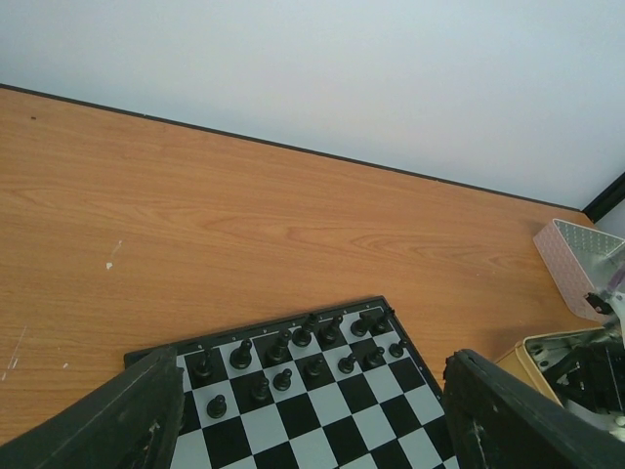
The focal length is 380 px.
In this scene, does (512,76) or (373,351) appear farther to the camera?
(512,76)

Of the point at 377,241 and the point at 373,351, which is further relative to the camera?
the point at 377,241

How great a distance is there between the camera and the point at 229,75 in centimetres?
57.8

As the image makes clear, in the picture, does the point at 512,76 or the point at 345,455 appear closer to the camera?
the point at 345,455

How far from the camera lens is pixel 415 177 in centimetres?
70.7

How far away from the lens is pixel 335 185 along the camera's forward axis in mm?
607

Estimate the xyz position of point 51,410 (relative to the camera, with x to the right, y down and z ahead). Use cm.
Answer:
(-19.5, 13.2, 28.5)

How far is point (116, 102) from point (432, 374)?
0.59m

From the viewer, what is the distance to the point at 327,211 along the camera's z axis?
555 millimetres

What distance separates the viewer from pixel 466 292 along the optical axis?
20.68 inches

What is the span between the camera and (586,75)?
2.079 ft

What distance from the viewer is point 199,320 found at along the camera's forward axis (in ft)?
1.23

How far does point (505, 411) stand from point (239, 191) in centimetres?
48.7

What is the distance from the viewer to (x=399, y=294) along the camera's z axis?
1.588 ft

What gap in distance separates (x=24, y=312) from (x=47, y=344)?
0.04 m

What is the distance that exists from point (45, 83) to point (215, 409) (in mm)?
548

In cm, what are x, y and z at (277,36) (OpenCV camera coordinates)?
(-4.5, -28.5, 54.4)

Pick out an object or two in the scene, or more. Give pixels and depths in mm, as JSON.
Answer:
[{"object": "board", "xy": [322, 420], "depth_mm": 326}]
